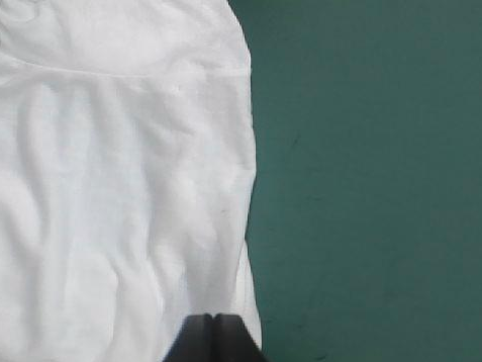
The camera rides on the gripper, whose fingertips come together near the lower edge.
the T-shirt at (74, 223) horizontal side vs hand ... left
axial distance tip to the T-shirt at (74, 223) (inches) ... 8.7
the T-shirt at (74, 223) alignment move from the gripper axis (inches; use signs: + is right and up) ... -3.6, -2.1
